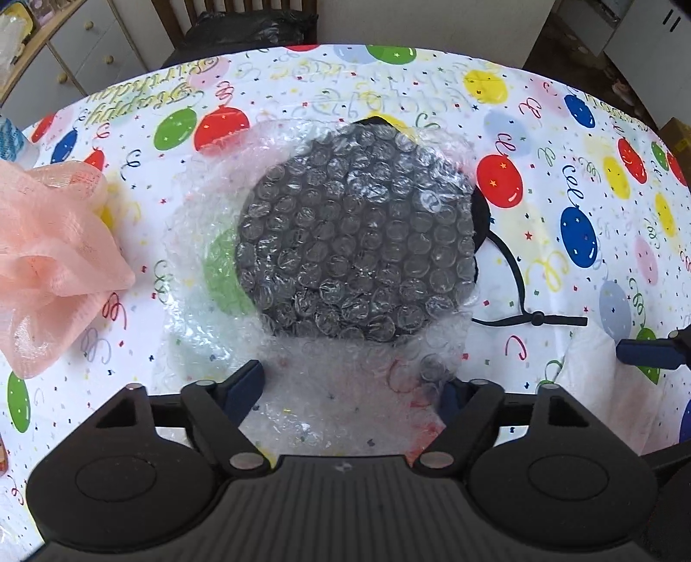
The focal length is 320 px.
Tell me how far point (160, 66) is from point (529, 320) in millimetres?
1109

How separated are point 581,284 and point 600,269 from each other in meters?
0.026

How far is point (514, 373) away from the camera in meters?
0.155

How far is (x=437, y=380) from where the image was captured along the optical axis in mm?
154

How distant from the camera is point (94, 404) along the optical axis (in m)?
0.147

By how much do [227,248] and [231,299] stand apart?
2.9 cm

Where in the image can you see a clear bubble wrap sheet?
[354, 241]

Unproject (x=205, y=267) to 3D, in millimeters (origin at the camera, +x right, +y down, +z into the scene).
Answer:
(-76, -11, 167)

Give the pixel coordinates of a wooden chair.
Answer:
(168, 21)

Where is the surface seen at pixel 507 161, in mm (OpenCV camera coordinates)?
(111, -85, 187)

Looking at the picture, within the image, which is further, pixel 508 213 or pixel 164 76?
pixel 164 76

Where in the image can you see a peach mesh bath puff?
[47, 255]

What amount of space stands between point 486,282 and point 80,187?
22.6 centimetres

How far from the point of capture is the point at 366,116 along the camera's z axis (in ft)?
0.634

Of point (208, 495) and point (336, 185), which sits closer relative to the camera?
point (208, 495)

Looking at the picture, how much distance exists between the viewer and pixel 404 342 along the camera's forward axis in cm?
15.9

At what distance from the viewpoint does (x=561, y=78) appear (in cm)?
121.5

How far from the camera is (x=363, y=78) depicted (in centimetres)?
20.3

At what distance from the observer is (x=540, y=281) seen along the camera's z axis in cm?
16.7

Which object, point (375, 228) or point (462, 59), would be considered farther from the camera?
point (462, 59)
